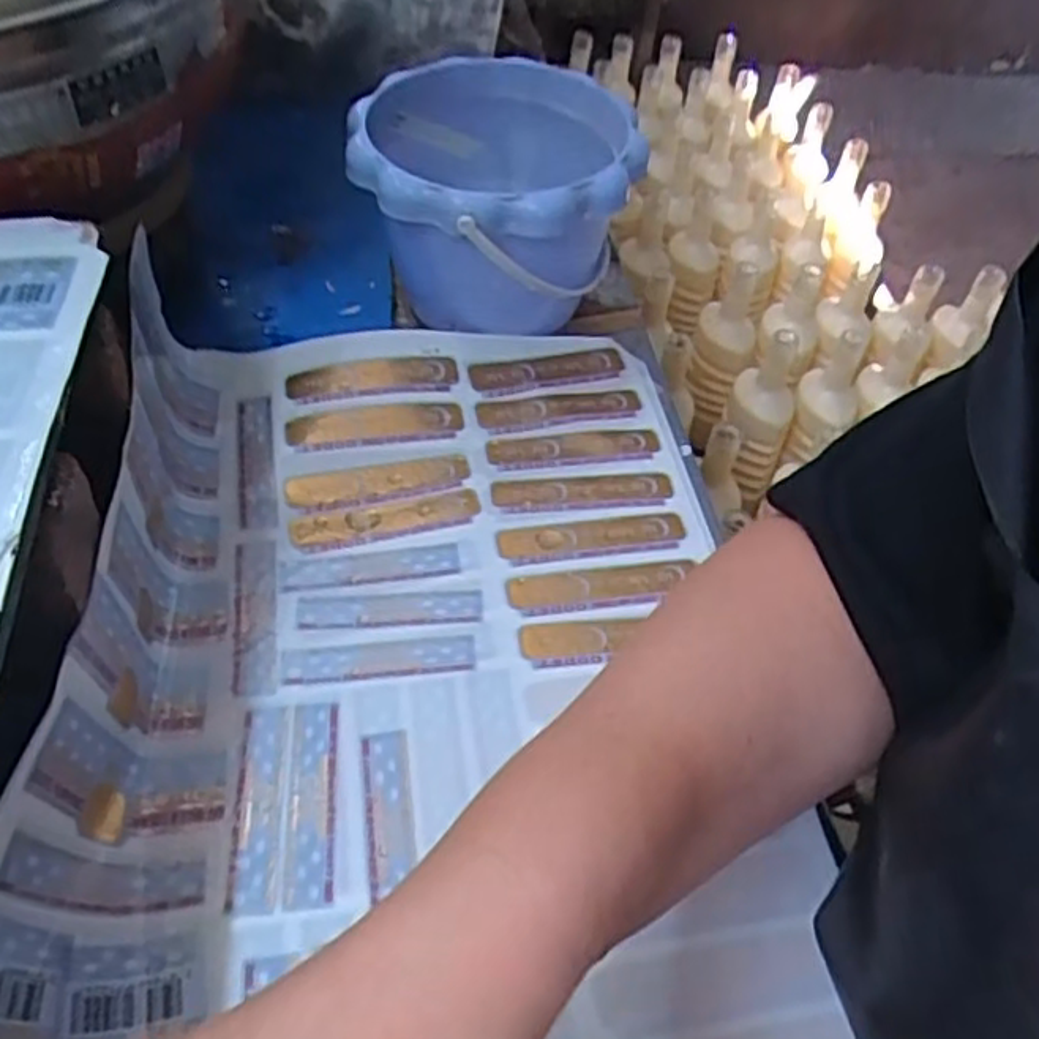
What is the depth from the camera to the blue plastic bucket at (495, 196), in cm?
49.8
